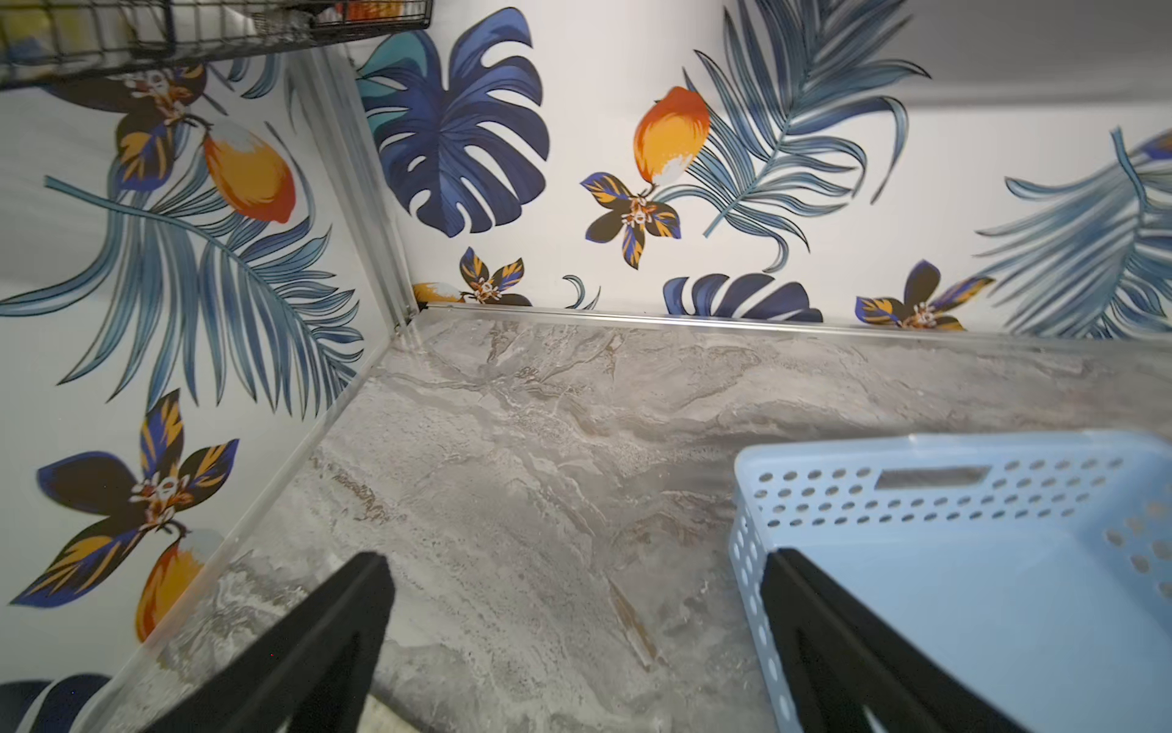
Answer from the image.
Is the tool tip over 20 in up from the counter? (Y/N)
N.
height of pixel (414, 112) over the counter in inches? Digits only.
8.1
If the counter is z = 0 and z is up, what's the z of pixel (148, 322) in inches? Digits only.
5.2
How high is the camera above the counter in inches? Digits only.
11.1
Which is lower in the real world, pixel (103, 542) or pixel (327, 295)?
pixel (103, 542)
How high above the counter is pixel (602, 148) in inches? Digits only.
6.7
